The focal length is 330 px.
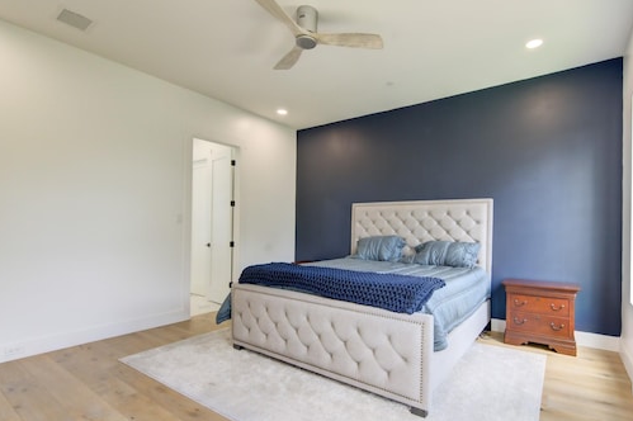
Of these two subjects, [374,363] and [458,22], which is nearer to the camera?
[374,363]

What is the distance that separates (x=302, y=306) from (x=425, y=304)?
100cm

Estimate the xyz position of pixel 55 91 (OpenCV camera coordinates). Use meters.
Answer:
(-2.46, -1.11, 3.51)

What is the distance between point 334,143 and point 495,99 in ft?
8.21

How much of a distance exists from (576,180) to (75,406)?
4696 millimetres

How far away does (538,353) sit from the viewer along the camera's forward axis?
9.51 feet

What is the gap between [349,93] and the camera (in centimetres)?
428

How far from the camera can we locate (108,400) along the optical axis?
236 centimetres

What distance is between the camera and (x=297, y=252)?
5.90 m

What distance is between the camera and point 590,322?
3.04m

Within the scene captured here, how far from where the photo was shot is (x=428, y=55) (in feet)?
10.6

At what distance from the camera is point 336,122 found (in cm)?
551

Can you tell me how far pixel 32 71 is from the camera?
339cm

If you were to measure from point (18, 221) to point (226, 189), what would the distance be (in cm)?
242

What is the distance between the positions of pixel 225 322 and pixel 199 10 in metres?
3.33

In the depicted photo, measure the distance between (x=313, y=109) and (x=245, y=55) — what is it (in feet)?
5.34

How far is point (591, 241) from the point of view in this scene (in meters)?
3.08

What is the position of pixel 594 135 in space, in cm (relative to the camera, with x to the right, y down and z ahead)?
(288, -78, 315)

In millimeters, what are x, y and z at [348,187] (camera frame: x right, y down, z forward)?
(539, -360, 5265)

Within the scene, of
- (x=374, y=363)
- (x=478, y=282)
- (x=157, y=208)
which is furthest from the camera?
(x=157, y=208)

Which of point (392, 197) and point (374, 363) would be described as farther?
point (392, 197)

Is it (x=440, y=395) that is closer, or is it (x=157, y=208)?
(x=440, y=395)

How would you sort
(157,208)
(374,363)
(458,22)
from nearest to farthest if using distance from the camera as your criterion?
(374,363) → (458,22) → (157,208)
